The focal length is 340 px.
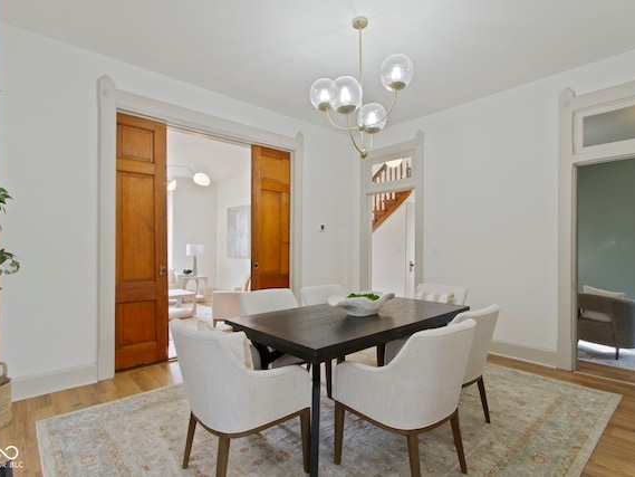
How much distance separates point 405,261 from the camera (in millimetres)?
6515

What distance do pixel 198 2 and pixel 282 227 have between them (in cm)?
274

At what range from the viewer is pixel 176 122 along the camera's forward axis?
11.9 feet

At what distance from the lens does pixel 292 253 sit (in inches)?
186

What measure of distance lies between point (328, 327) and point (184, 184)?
6689mm

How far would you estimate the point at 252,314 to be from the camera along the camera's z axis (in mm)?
2588

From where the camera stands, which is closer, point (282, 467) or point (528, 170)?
point (282, 467)

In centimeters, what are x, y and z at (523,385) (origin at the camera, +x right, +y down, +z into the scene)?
(182, 129, 289)

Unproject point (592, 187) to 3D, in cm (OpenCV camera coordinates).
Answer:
(469, -88, 557)

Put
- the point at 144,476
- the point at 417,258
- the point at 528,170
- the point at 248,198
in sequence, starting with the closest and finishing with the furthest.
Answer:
the point at 144,476 → the point at 528,170 → the point at 417,258 → the point at 248,198

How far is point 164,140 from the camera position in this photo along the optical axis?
11.9ft

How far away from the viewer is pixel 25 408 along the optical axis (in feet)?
8.55

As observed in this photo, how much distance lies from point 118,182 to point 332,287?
2.31 m

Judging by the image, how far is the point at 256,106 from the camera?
4.27 meters

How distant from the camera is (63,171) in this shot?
2.99 meters

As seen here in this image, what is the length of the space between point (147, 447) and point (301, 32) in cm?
315

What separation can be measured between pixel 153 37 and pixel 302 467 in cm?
338

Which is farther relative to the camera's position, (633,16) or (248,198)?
(248,198)

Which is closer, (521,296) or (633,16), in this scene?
(633,16)

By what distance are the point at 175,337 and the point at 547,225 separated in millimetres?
3578

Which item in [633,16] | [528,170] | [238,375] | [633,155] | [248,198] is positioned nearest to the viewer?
[238,375]

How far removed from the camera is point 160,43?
9.70 ft

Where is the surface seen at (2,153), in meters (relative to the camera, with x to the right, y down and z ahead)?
(-2.45, -0.66, 2.72)
